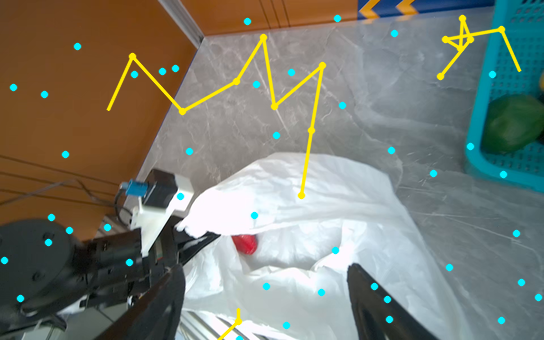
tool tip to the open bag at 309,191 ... 10.3 centimeters
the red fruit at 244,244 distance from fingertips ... 32.6 centimeters
